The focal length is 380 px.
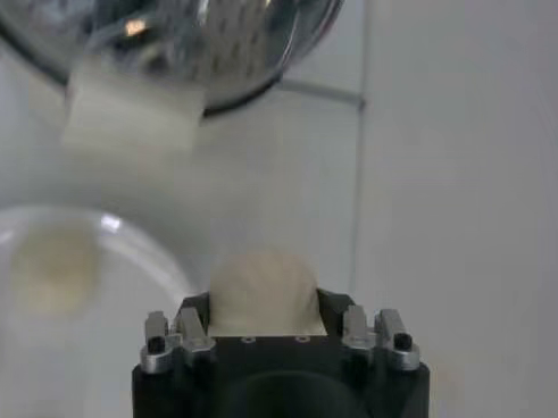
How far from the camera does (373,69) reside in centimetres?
58.7

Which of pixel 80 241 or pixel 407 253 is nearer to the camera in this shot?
pixel 80 241

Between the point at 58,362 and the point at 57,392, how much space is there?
28 millimetres

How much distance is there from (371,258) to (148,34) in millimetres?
396

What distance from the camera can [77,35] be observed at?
0.886ft

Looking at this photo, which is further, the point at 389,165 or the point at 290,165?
the point at 389,165

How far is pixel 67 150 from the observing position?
387 mm

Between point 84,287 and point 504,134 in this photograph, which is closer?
point 84,287

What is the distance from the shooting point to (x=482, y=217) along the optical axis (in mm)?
654

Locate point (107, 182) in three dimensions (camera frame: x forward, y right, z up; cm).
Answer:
(40.3, -19.0, 3.0)

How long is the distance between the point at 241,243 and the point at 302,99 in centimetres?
22.5

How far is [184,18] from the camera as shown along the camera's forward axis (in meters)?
0.31

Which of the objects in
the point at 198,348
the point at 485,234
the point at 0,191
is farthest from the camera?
the point at 485,234

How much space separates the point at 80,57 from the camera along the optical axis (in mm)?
224

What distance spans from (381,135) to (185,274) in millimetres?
353

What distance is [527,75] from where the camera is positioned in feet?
2.51

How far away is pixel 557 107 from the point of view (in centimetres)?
80.0

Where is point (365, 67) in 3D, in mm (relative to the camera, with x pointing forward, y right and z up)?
(584, 130, 214)

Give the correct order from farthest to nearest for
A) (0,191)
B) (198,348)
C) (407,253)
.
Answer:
(407,253) → (0,191) → (198,348)

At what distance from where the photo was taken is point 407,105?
60.4 centimetres

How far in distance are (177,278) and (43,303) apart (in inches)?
5.27

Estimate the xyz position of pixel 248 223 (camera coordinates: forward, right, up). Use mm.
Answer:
(477, -40, -18)

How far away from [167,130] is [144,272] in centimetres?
20.8
